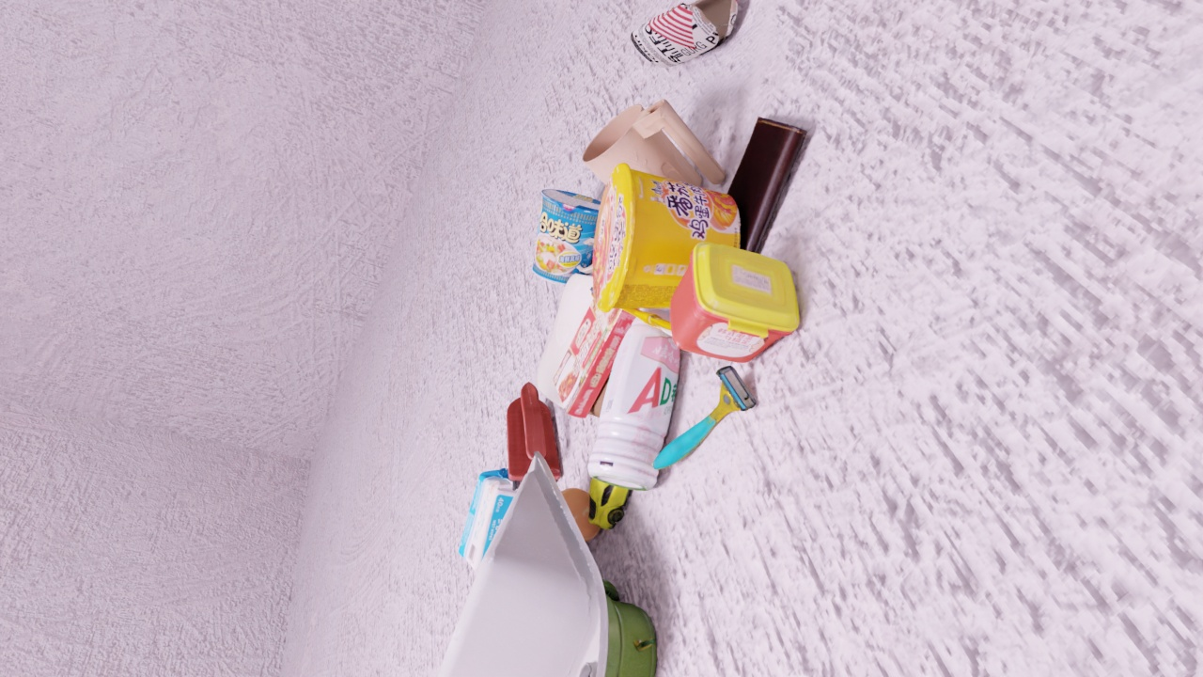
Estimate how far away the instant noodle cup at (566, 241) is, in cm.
114.6
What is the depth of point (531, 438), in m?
1.062
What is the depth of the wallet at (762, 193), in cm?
79.8
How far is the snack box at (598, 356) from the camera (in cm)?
94.6
